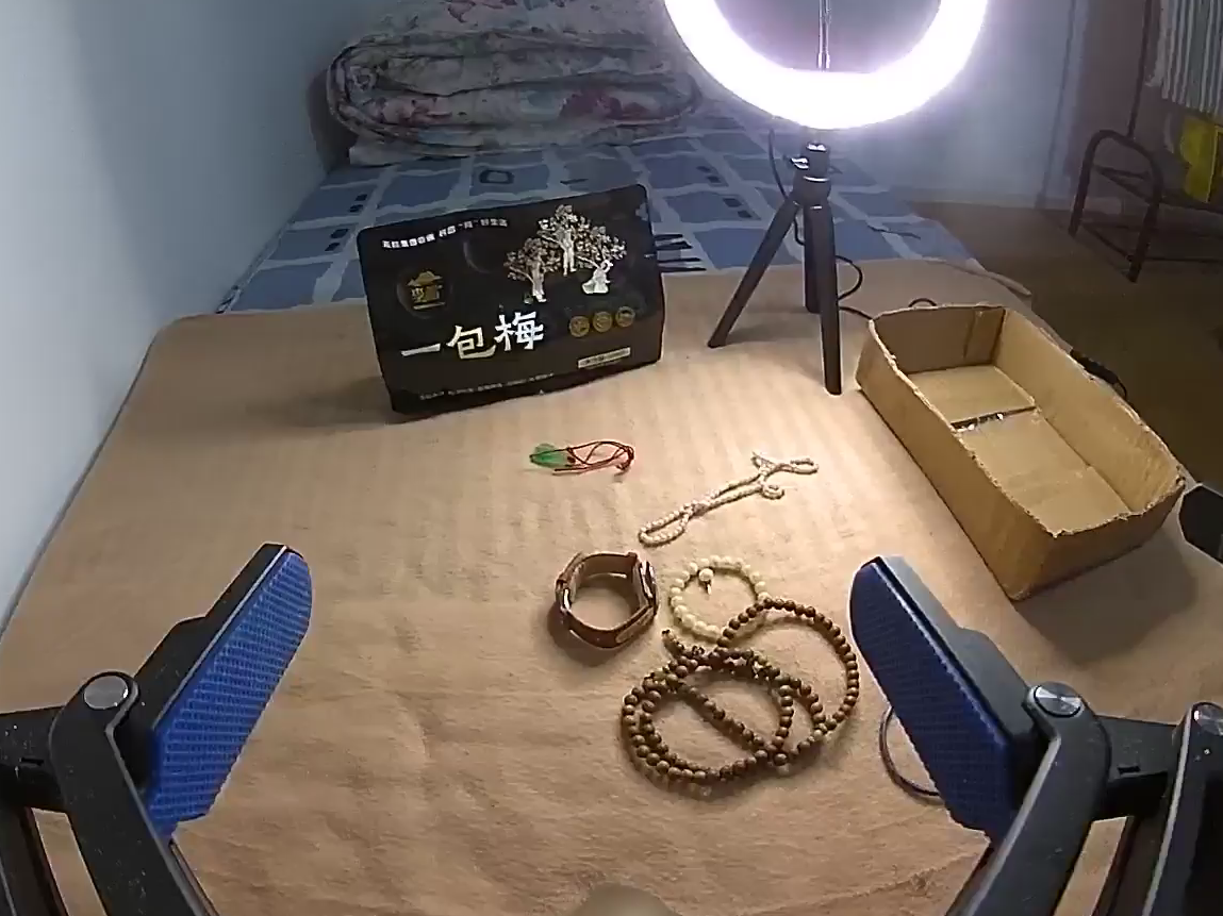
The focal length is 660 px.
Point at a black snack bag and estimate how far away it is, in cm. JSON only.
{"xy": [514, 305], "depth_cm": 50.9}
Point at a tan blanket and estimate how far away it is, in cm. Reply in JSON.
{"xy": [413, 763], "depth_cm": 28.1}
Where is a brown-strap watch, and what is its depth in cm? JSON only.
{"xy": [605, 609], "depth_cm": 36.2}
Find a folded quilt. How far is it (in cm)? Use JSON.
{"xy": [509, 66], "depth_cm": 111.0}
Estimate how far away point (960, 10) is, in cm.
38.0
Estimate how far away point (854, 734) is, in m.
0.278
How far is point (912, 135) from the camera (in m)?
1.734
